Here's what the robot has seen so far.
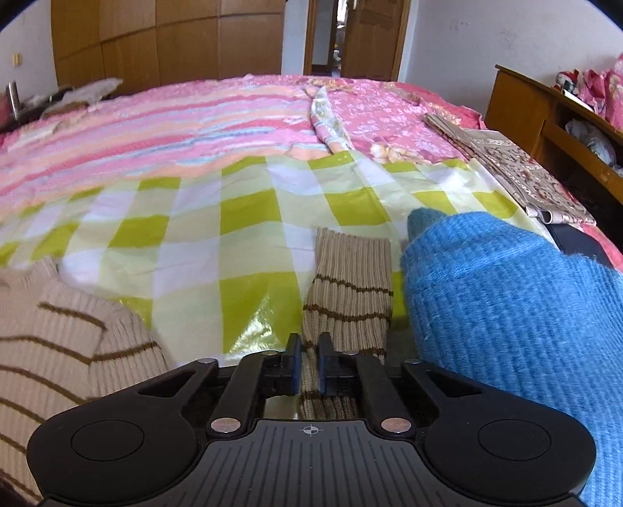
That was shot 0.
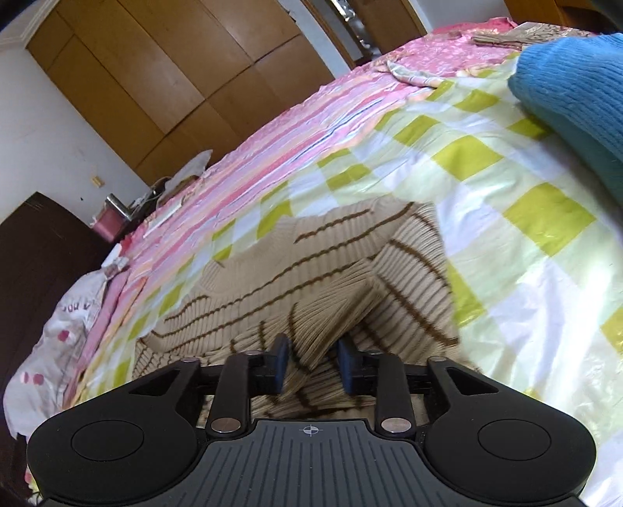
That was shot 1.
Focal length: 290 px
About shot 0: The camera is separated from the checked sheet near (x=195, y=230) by 250 mm.
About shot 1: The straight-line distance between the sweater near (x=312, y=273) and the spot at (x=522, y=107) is 330 mm.
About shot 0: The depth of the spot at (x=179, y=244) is 236 mm.
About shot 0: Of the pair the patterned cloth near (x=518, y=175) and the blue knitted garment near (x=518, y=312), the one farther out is the patterned cloth.
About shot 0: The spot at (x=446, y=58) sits 1699 mm from the camera.
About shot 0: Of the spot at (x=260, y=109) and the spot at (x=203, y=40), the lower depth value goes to the spot at (x=260, y=109).
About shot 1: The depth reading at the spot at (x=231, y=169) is 797 mm.
